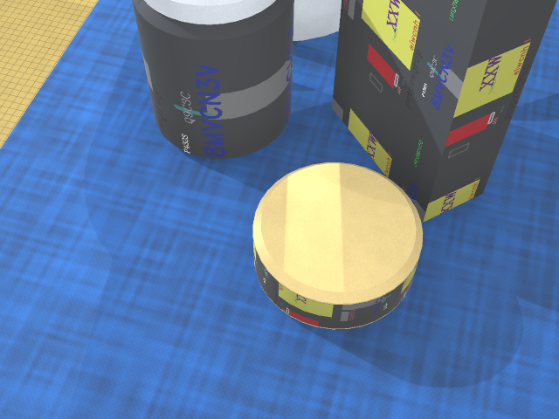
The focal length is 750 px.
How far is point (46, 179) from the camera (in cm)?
42.9
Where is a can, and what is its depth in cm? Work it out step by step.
Location: (336, 244)
Endpoints: (253, 245), (422, 245)
Span in pixels = 422 − 253 = 169 px
Physical span ≈ 8.3 cm
Depth = focal length × physical span / span in pixels = 750 × 8.3 / 169 = 36.8 cm
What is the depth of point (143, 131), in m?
0.451
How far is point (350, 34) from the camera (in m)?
0.400
